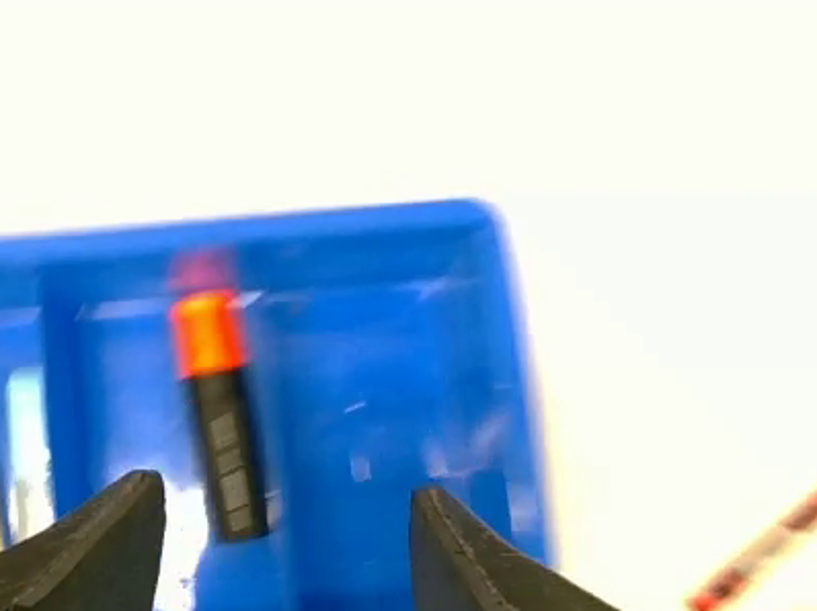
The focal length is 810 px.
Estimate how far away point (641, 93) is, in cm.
38.9
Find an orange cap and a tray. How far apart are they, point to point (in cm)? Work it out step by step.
Orange cap: pixel (206, 327), depth ≈ 34.5 cm
Tray: pixel (388, 384), depth ≈ 36.4 cm
Gap in the image plane ≈ 8.3 cm
Depth gap = 36.4 - 34.5 = 1.9 cm
Total distance = √(gap in the image plane² + depth gap²) = √(8.3² + 1.9²) = 8.5 cm
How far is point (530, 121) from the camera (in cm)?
38.5
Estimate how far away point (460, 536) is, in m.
0.112
